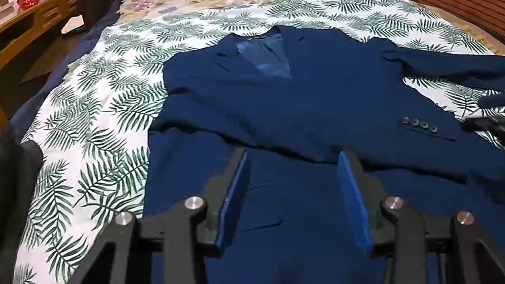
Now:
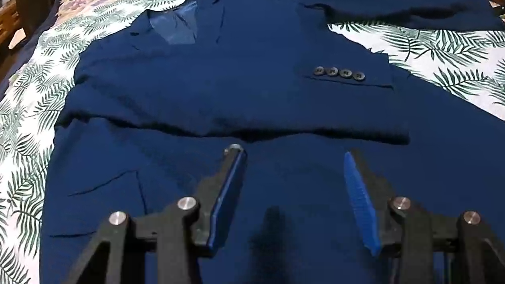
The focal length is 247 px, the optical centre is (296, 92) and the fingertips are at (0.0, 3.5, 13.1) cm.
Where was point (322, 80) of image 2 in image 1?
[406, 128]
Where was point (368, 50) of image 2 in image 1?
[437, 105]
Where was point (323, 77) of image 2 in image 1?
[407, 126]
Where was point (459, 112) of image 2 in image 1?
[500, 162]
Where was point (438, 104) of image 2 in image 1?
[486, 155]
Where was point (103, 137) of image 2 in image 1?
[215, 151]
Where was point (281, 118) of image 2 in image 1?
[376, 153]
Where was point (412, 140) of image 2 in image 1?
[467, 181]
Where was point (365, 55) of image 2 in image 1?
[436, 110]
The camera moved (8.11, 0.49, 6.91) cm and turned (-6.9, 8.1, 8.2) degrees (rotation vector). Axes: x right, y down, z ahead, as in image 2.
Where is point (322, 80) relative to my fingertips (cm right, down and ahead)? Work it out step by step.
In image 1: (406, 128)
Lens distortion: too large to triangulate
Depth ≈ 26.8 cm
Right of the camera = (x - centre x) * depth / focal length = (322 - 296) * 26.8 / 247 = 2.8 cm
Down from the camera = (y - centre y) * depth / focal length = (80 - 92) * 26.8 / 247 = -1.3 cm
From the fingertips = (right, down, depth) - fingertips = (2.8, -1.3, 26.8) - (0.0, 3.5, 13.1) = (2.8, -4.8, 13.7) cm
If I closed now, would that point be between the fingertips? no
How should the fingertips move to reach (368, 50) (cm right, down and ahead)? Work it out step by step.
In image 1: (437, 105)
Lens distortion: too large to triangulate
Depth ≈ 32.4 cm
Right of the camera ≈ 9.8 cm
Down from the camera ≈ -5.8 cm
From the fingertips = (right, down, depth) - fingertips = (9.8, -5.8, 32.4) - (0.0, 3.5, 13.1) = (9.8, -9.3, 19.3) cm
If I closed now, would that point be between the fingertips? no
